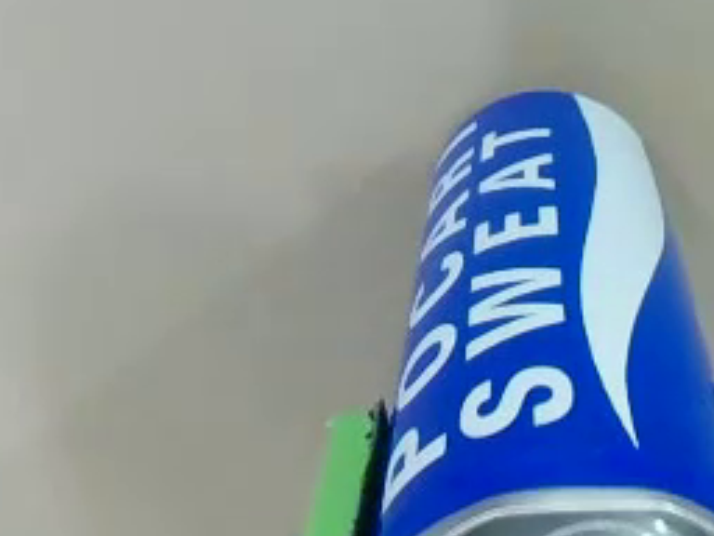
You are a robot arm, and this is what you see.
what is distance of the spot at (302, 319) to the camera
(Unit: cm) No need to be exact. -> It's about 26 cm away.
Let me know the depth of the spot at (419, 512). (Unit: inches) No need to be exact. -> Maybe 4 in.
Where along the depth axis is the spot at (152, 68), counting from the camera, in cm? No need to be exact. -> I'd estimate 24 cm.
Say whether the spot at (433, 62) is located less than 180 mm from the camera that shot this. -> no
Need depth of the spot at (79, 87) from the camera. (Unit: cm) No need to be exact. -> About 25 cm.
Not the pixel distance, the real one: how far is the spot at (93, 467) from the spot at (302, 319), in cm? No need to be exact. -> About 9 cm apart.
